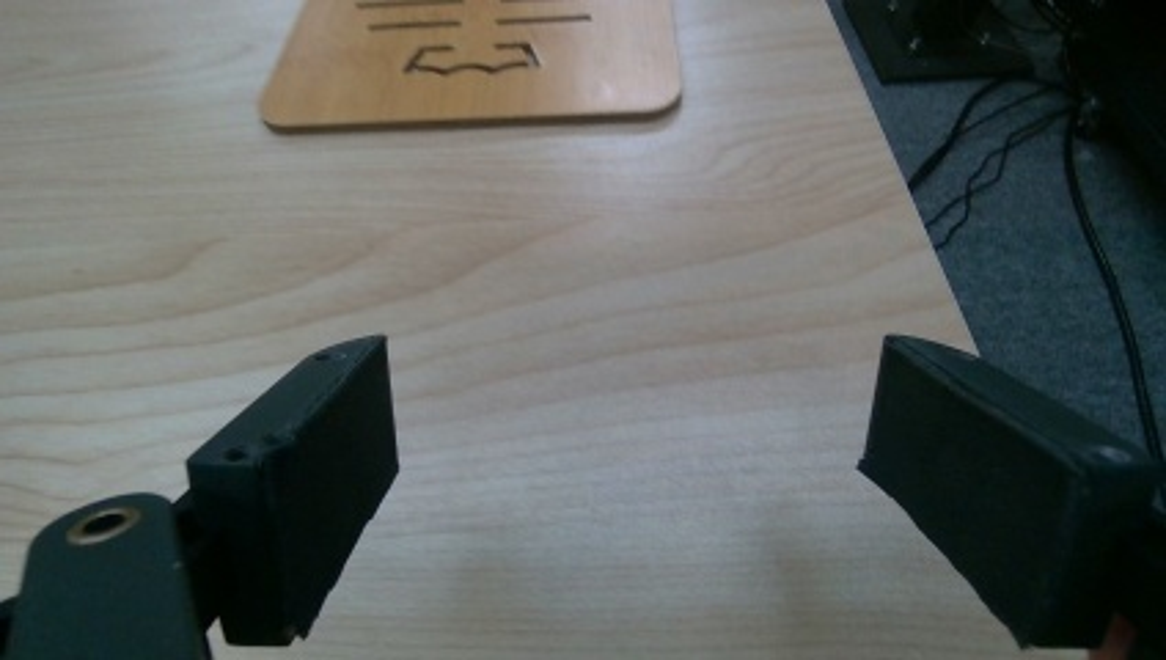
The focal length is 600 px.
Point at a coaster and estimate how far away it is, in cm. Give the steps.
Location: (391, 61)
Edges: (279, 64), (677, 64)
Size in pixels = 677 − 279 = 398 px
True size ≈ 13.9 cm
Distance = focal length × true size ÷ size in pixels = 600 × 13.9 ÷ 398 = 21.0 cm
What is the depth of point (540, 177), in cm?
17.8
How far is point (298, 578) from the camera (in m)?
0.07
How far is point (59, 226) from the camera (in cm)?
17.8
